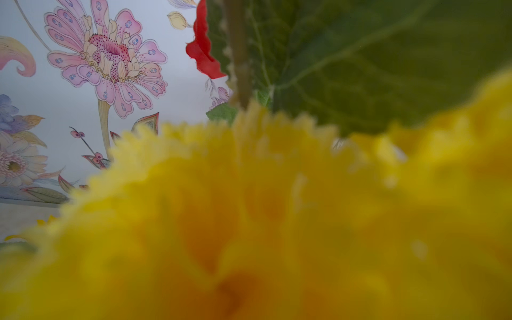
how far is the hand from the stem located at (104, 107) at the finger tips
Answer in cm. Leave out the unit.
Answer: 33.4
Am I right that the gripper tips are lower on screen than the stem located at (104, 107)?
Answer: yes
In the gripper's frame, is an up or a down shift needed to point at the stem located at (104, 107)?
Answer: up
